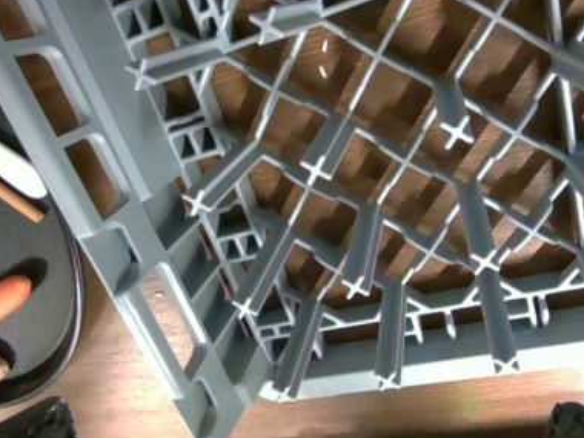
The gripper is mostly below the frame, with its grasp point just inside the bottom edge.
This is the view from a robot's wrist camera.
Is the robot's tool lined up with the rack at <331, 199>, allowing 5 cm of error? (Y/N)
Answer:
Y
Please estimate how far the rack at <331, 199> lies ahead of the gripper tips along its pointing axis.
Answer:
20.2 cm
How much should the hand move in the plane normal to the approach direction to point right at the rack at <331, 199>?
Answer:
right by 1.1 cm / down by 2.6 cm
